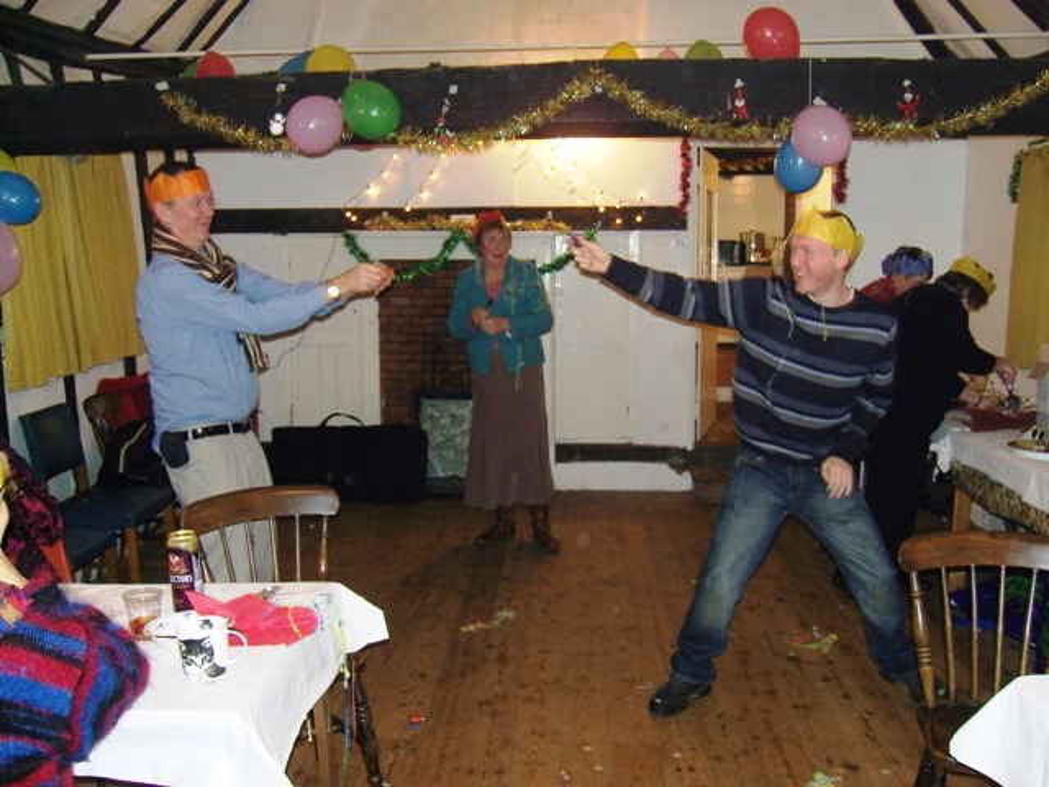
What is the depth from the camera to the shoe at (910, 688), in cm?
345.9
